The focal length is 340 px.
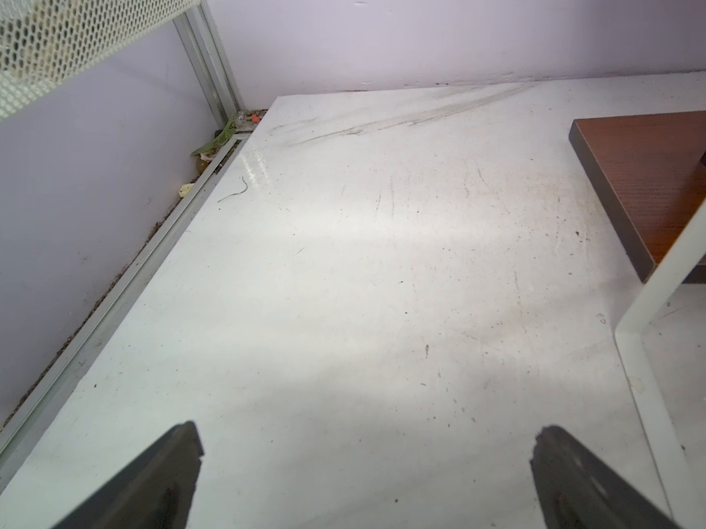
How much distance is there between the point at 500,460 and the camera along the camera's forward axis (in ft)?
0.501

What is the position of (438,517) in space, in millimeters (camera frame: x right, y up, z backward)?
(36, -98, -145)

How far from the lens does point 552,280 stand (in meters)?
0.204

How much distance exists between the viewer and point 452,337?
0.194 m

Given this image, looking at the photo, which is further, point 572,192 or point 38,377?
point 38,377

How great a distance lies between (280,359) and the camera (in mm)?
205

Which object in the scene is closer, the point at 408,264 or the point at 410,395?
the point at 410,395

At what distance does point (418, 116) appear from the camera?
0.353 meters

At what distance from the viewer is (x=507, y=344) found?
18.5cm

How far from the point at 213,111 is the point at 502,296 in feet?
1.366

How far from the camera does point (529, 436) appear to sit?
15.6 centimetres

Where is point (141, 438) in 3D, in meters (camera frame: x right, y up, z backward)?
(-0.111, -0.086, -0.191)

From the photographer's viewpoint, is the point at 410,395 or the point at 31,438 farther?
the point at 31,438

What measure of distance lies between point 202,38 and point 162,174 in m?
0.159

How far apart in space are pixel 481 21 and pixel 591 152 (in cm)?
18.4

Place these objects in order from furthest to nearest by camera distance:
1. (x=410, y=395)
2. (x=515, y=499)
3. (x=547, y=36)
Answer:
(x=547, y=36)
(x=410, y=395)
(x=515, y=499)

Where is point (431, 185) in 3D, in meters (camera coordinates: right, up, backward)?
(0.066, 0.062, -0.281)

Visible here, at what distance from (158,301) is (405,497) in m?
0.202

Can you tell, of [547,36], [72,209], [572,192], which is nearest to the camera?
[572,192]

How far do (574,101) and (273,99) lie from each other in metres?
0.350

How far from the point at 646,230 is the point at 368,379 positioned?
183mm

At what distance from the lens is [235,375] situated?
0.669ft

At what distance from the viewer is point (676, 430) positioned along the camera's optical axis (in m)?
0.146
